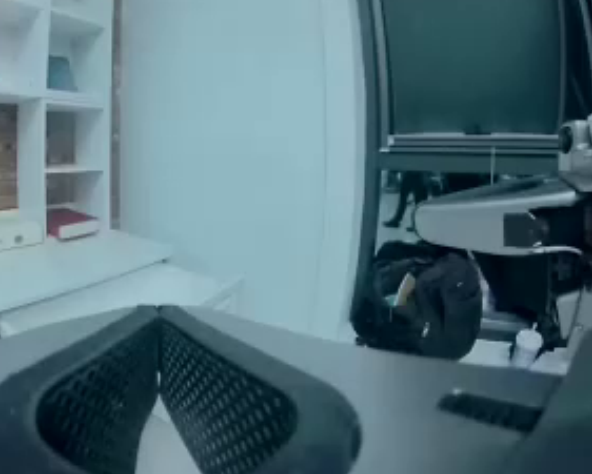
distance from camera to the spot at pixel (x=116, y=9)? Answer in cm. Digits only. 120.2
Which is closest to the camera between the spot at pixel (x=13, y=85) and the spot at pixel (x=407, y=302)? spot at pixel (x=13, y=85)
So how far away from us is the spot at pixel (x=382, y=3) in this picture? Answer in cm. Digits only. 116.0
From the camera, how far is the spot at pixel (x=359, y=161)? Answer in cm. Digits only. 113.3
